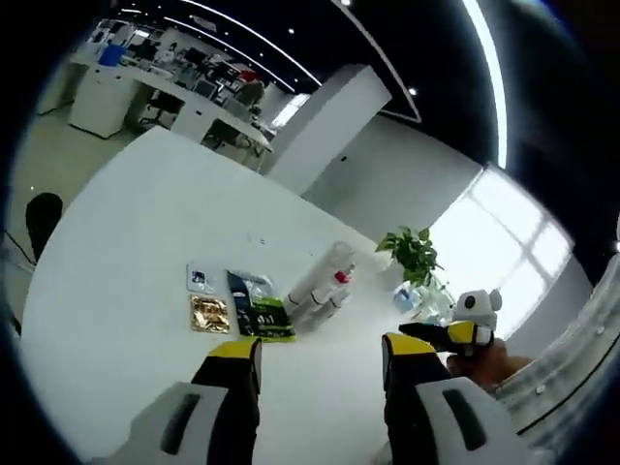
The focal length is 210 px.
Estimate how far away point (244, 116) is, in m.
2.659
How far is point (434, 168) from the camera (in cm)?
240.5
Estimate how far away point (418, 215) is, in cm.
243.6
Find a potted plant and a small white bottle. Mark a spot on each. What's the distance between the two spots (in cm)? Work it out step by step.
Potted plant: at (414, 256), depth ≈ 100.3 cm
Small white bottle: at (322, 294), depth ≈ 35.1 cm
Gap across the image ≈ 49.8 cm
Depth gap = 100.3 - 35.1 = 65.2 cm
Distance = √(gap across the image² + depth gap²) = √(49.8² + 65.2²) = 82.0 cm
